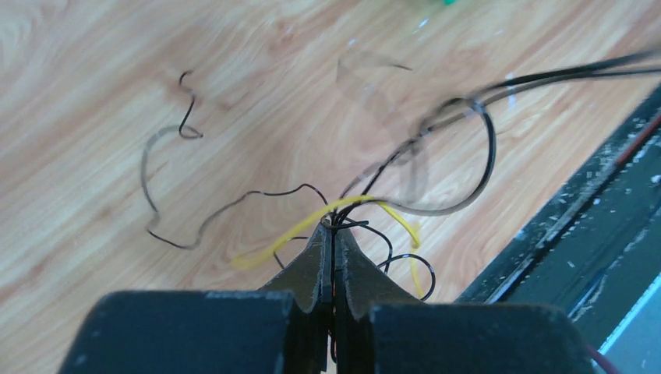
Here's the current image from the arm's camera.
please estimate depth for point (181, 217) 25.0 cm
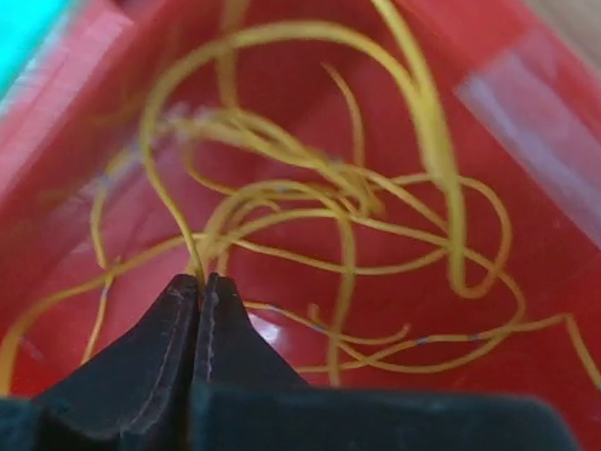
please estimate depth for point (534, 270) 16.2 cm
